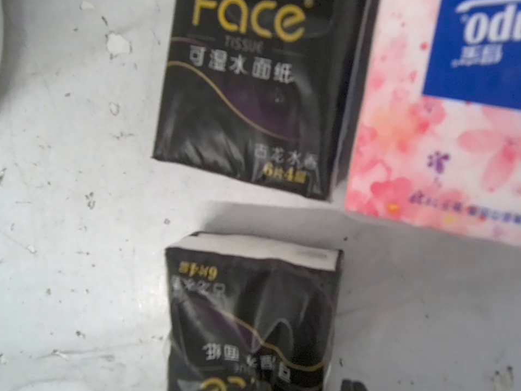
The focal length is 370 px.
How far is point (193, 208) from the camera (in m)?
0.12
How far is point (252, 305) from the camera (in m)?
0.09
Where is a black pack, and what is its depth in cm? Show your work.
Location: (248, 320)
Edge pixels: (168, 365), (325, 381)
Size in the image = √((325 - 168)² + (381 - 365)²) = 158 px
Actual size ≈ 4.1 cm
Depth = focal length × actual size / size in the image = 370 × 4.1 / 158 = 9.6 cm
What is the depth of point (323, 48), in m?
0.08
